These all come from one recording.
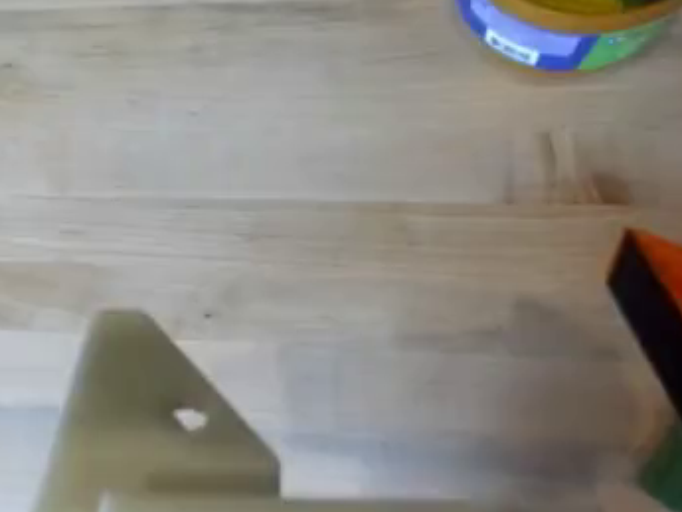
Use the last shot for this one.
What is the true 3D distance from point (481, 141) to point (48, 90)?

12.4 inches

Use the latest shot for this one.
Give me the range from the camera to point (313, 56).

19.9 inches

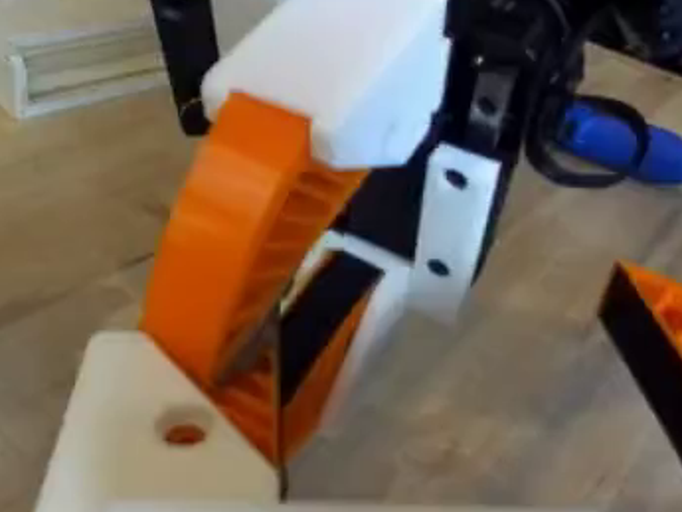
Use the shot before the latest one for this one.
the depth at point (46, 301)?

18.7 inches

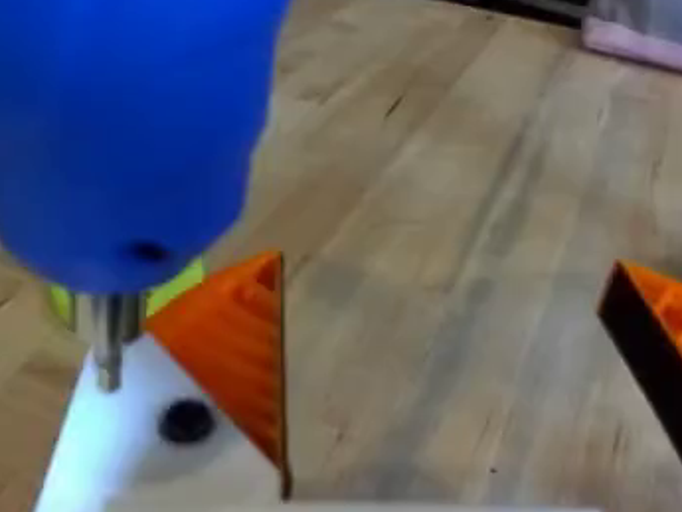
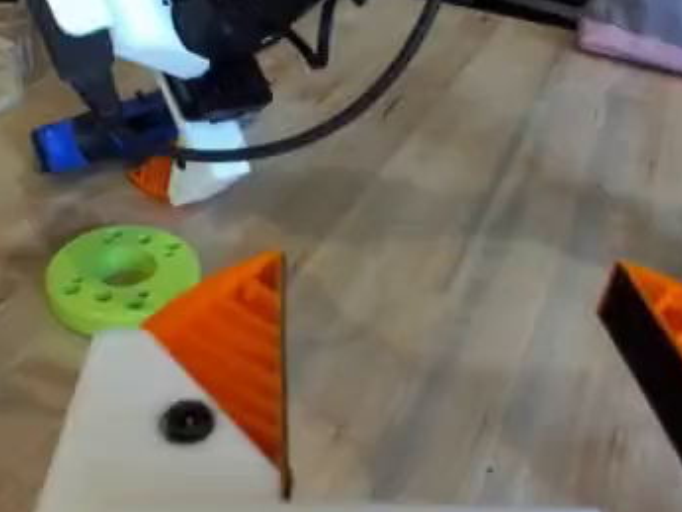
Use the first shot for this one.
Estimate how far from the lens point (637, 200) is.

18.0 inches

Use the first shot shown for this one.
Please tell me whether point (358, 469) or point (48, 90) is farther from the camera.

Point (48, 90)

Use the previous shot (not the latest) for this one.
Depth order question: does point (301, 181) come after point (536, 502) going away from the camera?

Yes

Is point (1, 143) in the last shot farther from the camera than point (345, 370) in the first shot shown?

Yes

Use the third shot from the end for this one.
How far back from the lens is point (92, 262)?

17.0 inches

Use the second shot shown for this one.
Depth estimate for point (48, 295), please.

15.9 inches

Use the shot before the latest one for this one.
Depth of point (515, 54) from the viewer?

33.5 inches

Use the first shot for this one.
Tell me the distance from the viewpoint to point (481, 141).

18.7 inches

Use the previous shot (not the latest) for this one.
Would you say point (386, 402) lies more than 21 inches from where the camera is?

No

